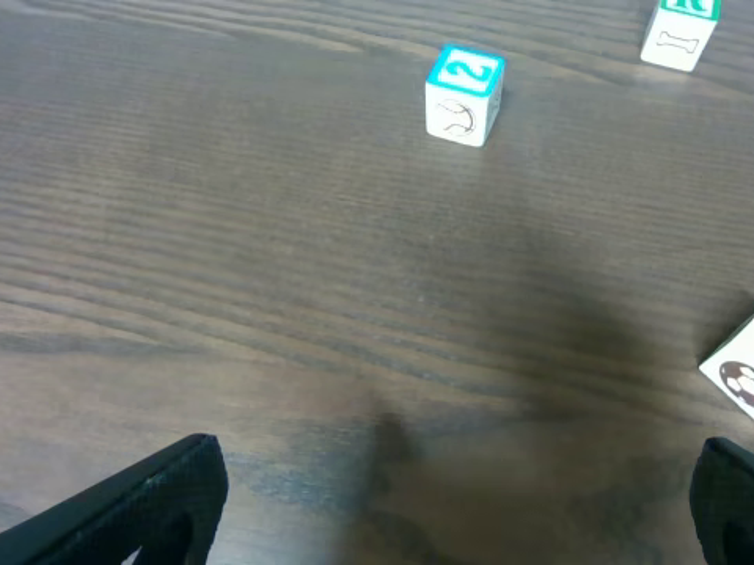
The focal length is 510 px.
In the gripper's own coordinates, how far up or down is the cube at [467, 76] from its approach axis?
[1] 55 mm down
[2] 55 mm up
2
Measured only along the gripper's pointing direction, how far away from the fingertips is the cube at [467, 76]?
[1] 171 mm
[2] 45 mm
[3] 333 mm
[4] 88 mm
1
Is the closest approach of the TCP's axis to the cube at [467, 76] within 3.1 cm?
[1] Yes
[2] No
2
